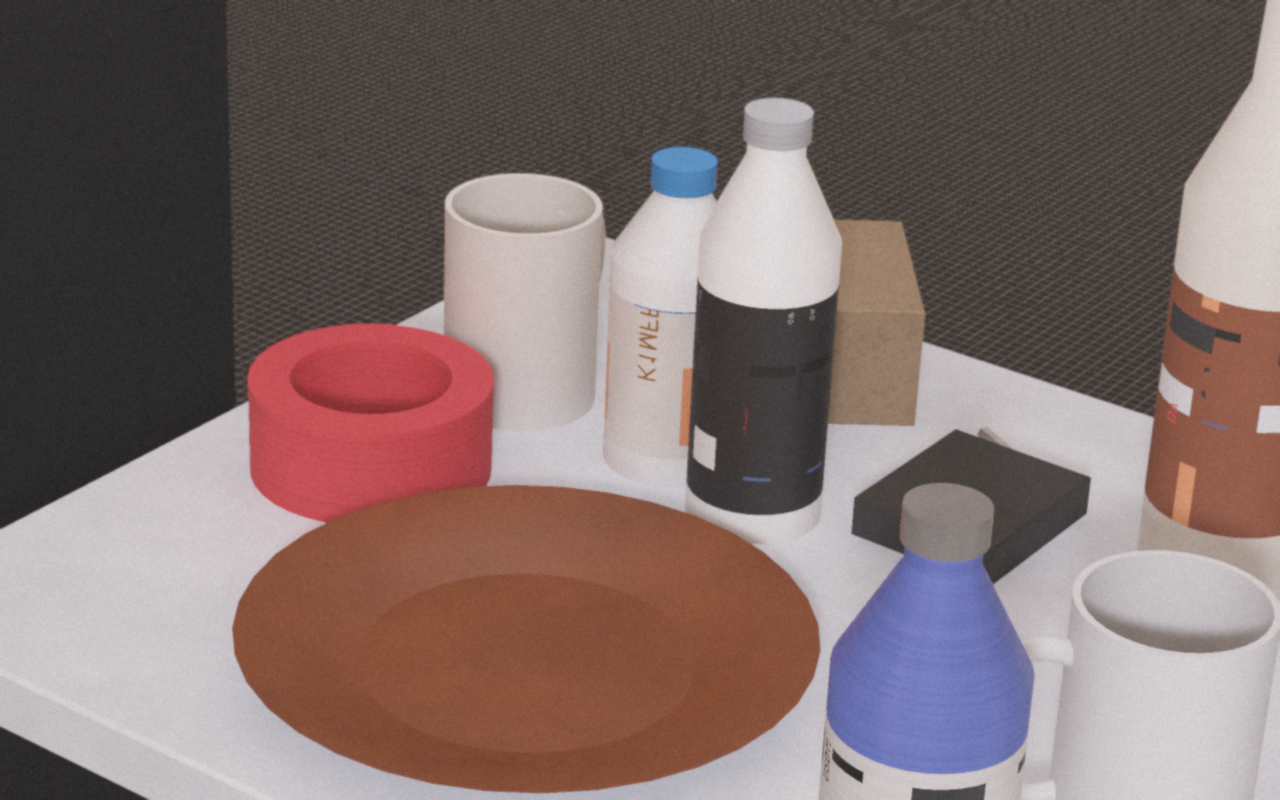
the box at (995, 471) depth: 1.40 metres.
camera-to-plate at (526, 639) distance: 1.29 metres.
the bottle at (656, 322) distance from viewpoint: 1.38 metres.
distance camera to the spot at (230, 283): 1.88 metres.
